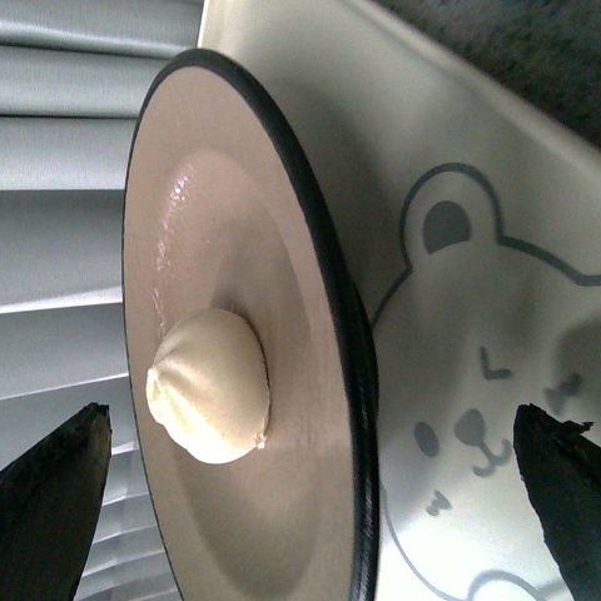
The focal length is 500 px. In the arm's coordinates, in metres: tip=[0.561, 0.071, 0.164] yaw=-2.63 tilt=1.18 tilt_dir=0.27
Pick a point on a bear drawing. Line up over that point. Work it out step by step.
Bear drawing: at (485, 413)
Spot straight below the gripper: (489, 377)
Offset right in the image ≈ 0.000 m
Offset up in the image ≈ -0.009 m
Image right, in the arm's axes = (cos(yaw), sin(yaw)) = (cos(-2.63), sin(-2.63)) = (-0.872, -0.490)
Image up, in the arm's axes = (-sin(yaw), cos(yaw)) = (0.490, -0.872)
Move = offset right * image right + offset up * image up = 0.000 * (-0.872, -0.490) + (-0.009) * (0.490, -0.872) = (-0.004, 0.008) m
Goal = tip + move = (0.561, 0.071) + (-0.004, 0.008) = (0.557, 0.079) m
Length of the move = sqrt((-0.004)^2 + 0.008^2) = 0.009 m
Lined up already (within 0.02 m)? 0.009 < 0.02, so yes
